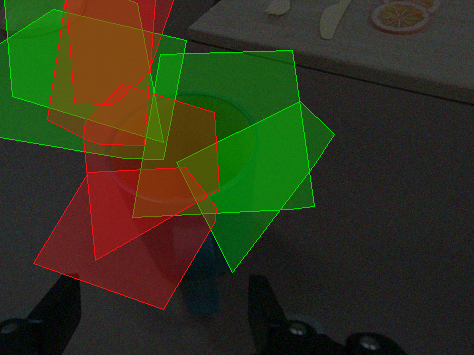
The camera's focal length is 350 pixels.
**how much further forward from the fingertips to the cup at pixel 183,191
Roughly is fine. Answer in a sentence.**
The cup at pixel 183,191 lies ahead of the gripper tips, along the gripper axis, by 11 cm.

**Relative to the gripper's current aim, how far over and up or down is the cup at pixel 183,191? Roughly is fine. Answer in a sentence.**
To center the cup at pixel 183,191 on the tool axis, the gripper moves 1 cm right and 3 cm up.

